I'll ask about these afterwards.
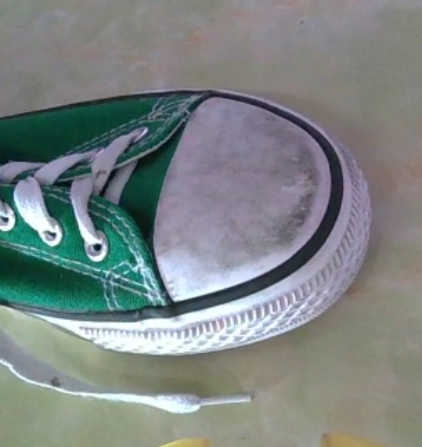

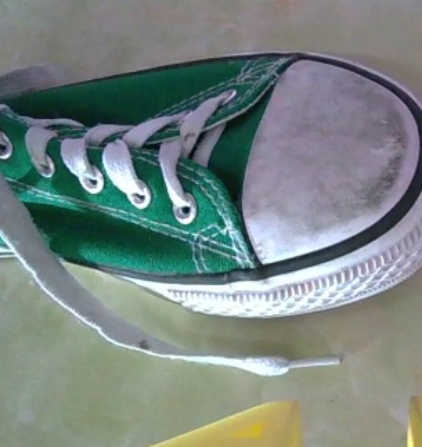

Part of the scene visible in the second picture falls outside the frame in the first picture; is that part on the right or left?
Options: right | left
left

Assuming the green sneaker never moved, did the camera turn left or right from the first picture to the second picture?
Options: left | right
left

